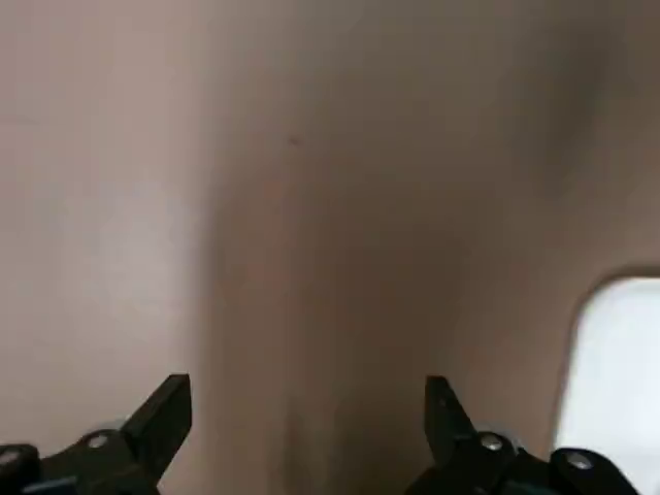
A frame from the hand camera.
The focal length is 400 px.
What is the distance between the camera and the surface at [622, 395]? around 26 centimeters
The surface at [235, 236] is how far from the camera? around 23 centimeters
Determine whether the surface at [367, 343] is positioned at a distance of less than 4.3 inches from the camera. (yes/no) no
